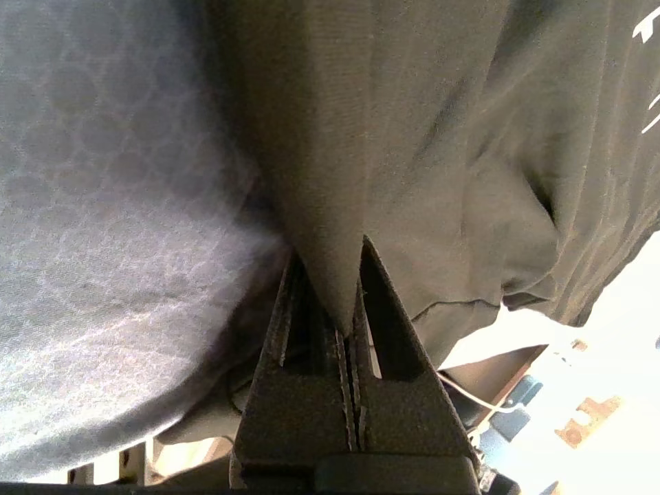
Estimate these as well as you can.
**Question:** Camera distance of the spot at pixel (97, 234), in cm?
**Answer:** 8.3 centimeters

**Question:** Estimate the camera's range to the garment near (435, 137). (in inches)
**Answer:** 5.4 inches

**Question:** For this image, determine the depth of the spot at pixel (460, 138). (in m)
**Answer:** 0.144 meters

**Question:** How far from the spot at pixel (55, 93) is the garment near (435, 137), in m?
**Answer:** 0.105 meters

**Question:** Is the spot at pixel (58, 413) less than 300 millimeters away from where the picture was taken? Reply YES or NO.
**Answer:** YES

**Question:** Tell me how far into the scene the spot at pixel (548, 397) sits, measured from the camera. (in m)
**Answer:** 1.306 meters

